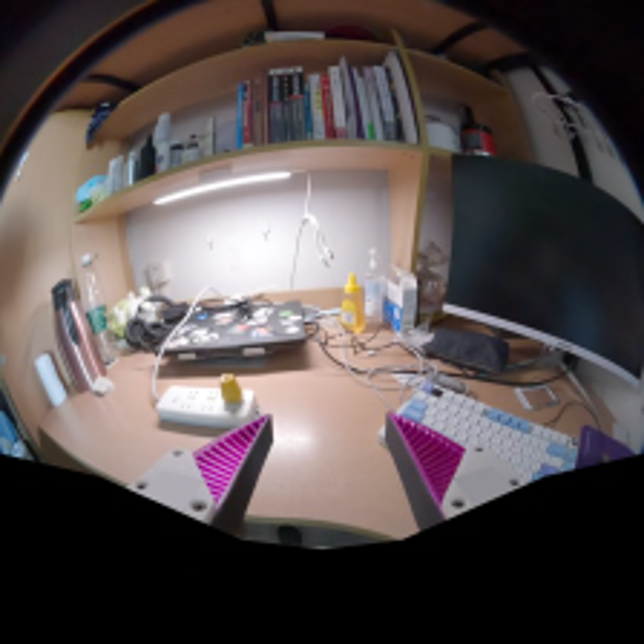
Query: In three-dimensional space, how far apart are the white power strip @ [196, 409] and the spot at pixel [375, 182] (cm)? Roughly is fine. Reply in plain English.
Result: 87cm or so.
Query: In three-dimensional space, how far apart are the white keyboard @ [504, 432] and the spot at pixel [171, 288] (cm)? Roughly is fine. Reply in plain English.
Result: The distance is about 110cm.
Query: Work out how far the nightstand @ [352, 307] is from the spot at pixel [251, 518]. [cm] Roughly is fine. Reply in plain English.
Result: There isn't a nightstand in this view.
